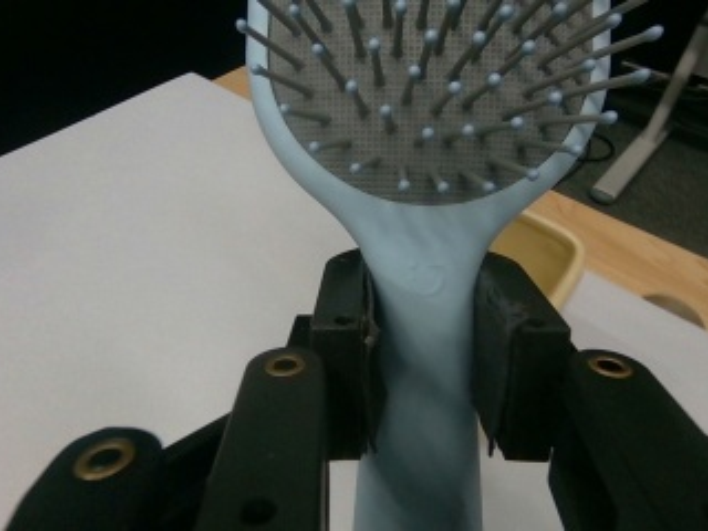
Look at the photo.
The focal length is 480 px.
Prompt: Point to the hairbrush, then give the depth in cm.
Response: (423,122), 8.5 centimeters

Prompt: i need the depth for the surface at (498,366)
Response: 7.7 centimeters.

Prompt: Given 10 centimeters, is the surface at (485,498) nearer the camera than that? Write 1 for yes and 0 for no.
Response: 0

